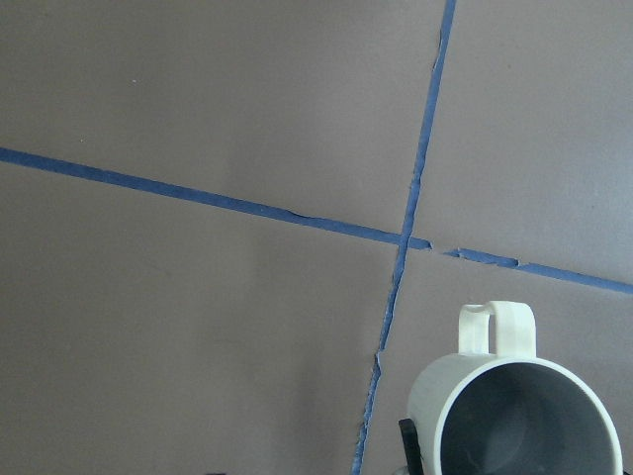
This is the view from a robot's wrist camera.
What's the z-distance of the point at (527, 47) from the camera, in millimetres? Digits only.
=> 444
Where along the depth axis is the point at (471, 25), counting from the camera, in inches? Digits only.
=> 16.8
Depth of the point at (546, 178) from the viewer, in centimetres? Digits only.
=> 45.6
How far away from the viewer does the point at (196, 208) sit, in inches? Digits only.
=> 14.8
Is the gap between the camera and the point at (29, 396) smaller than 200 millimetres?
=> No
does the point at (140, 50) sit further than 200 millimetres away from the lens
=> Yes
